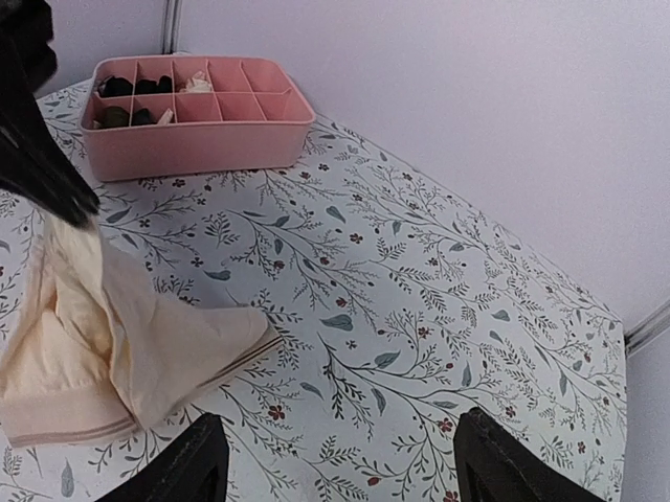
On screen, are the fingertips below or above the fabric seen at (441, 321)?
below
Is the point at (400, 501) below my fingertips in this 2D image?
yes
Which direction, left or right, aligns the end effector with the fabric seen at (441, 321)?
right
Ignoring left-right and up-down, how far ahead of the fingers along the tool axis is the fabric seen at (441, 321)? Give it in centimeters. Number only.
25.6
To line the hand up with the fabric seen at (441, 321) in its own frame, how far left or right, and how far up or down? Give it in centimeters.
right 12.0, down 15.6
